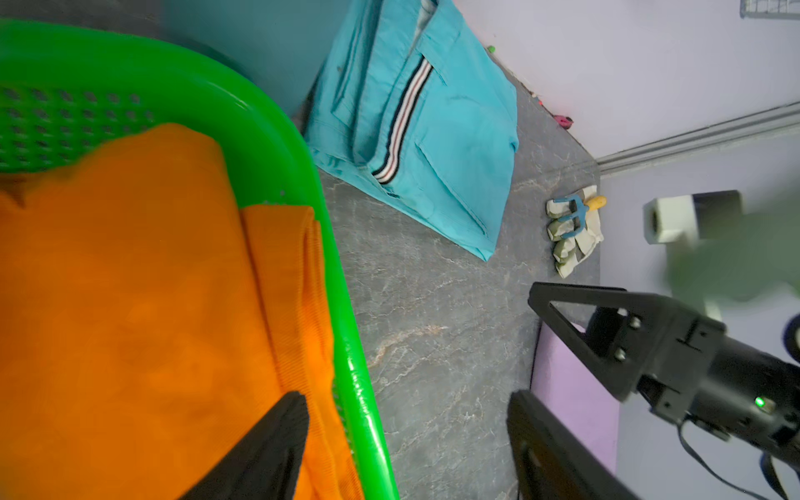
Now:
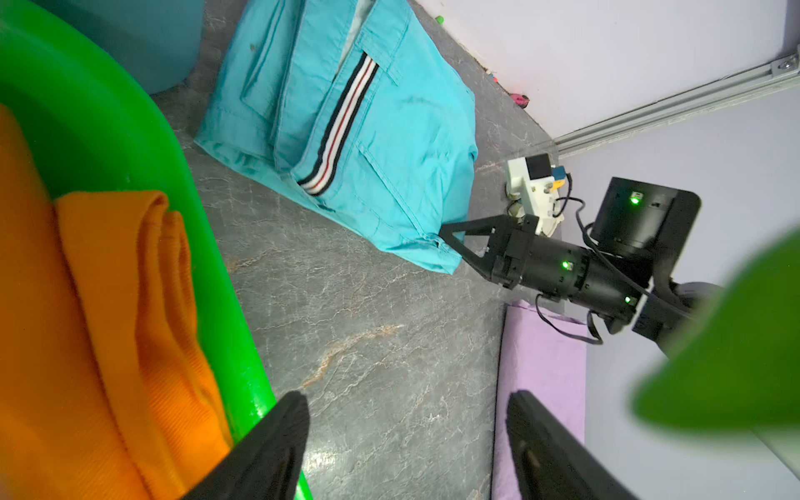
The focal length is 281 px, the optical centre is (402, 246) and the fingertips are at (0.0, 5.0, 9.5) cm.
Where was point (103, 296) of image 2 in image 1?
[278, 277]
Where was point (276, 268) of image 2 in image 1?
[349, 267]
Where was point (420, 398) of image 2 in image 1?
[458, 396]
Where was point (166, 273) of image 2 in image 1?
[316, 266]
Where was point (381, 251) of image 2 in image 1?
[432, 258]
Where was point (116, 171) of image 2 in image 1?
[274, 186]
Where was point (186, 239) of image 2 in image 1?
[321, 240]
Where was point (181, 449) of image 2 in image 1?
[316, 389]
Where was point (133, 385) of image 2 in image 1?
[294, 339]
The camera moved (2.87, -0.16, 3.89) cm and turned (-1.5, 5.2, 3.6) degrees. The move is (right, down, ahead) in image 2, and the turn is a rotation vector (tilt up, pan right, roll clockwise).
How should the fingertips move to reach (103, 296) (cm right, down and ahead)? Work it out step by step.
Match in image 1: (278, 277)
Lens distortion: small
Without the rotation = (278, 277) rotated by (1.5, -5.2, -3.6) degrees = (249, 280)
Parallax in x = 249 - 103 = 146 px
Pixels from centre = 249 - 402 = -153 px
Depth = (focal length * move right - pixels from centre * move ahead) / parallax = (281 * 2.87 - (-153) * 3.89) / 146 = (806.47 - (-595.17)) / 146 = 1401.64 / 146 = 9.6 cm
Right of the camera = (x - centre x) * depth / focal length = (103 - 402) * 9.6 / 281 = -10.2 cm
Down from the camera = (y - centre y) * depth / focal length = (296 - 246) * 9.6 / 281 = 1.7 cm
From the fingertips = (right, down, depth) - fingertips = (-10.2, 1.7, 9.6) - (0.0, 5.0, 9.5) = (-10.2, -3.3, 0.1) cm
Between the fingers? no
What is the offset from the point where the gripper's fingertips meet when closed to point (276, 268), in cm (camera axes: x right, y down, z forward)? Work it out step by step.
Match in image 1: (349, 267)
Lens distortion: small
Without the rotation = (349, 267) rotated by (1.5, -5.2, -3.6) degrees = (323, 264)
Parallax in x = 323 - 276 = 47 px
Pixels from centre = 323 - 402 = -79 px
Depth = (focal length * move right - pixels from centre * move ahead) / parallax = (281 * 2.87 - (-79) * 3.89) / 47 = (806.47 - (-307.31)) / 47 = 1113.78 / 47 = 23.7 cm
Right of the camera = (x - centre x) * depth / focal length = (276 - 402) * 23.7 / 281 = -10.6 cm
Down from the camera = (y - centre y) * depth / focal length = (268 - 246) * 23.7 / 281 = 1.9 cm
From the fingertips = (right, down, depth) - fingertips = (-10.6, 1.9, 23.7) - (0.0, 5.0, 9.5) = (-10.6, -3.1, 14.2) cm
Between the fingers? no
